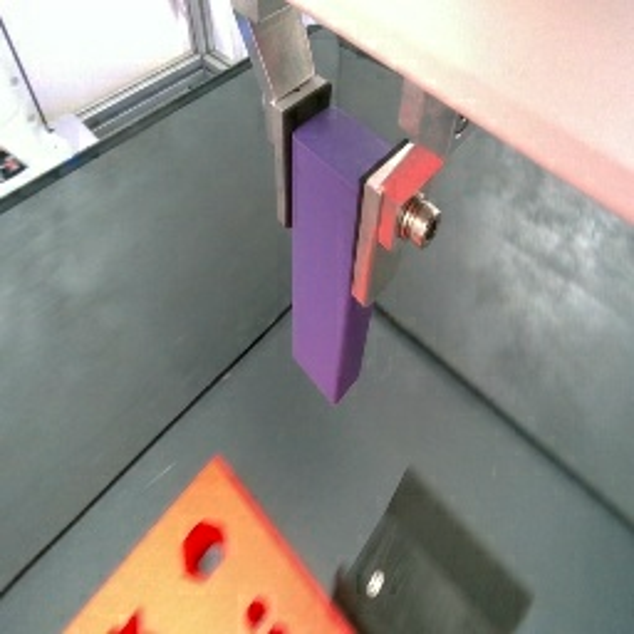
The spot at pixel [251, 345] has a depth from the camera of 46.6 cm.
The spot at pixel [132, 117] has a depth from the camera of 78.9 cm.
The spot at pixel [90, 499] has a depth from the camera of 37.0 cm.
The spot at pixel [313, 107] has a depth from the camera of 14.4 cm.
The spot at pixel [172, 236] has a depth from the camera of 41.1 cm.
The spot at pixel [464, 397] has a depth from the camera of 42.8 cm.
